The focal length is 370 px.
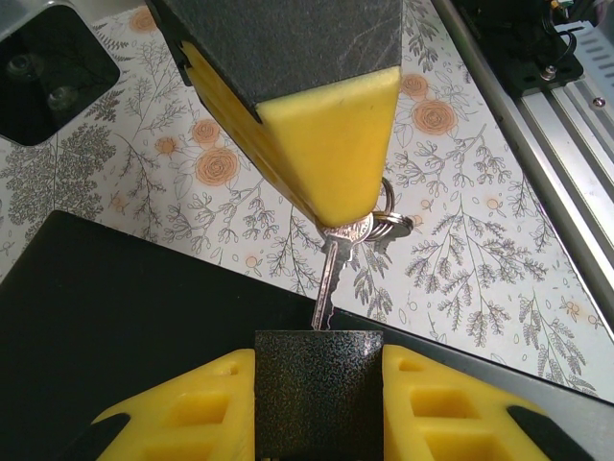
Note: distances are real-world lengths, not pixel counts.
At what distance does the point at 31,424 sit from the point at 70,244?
0.054 meters

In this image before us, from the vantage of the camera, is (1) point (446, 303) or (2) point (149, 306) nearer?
(2) point (149, 306)

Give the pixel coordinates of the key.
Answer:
[326,274]

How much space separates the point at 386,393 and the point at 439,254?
24.1 cm

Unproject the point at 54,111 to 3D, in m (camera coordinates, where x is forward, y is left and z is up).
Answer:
(0.120, 0.083, 0.039)

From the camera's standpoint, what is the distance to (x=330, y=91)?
0.081m

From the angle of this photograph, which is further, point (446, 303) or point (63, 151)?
point (63, 151)

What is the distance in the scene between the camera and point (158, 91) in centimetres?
37.3

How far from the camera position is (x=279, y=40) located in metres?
0.079

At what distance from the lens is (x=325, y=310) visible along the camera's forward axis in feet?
0.315

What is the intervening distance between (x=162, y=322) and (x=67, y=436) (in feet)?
0.125

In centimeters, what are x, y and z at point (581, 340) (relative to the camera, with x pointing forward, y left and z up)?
(26.3, -19.3, -7.8)

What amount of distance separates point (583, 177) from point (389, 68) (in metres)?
0.312

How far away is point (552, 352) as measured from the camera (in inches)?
10.29

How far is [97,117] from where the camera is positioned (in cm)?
36.5

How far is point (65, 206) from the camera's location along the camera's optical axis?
32.9 centimetres

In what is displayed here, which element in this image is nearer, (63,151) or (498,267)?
(498,267)

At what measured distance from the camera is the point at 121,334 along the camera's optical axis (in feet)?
0.360

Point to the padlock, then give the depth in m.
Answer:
(318,385), 0.083 m
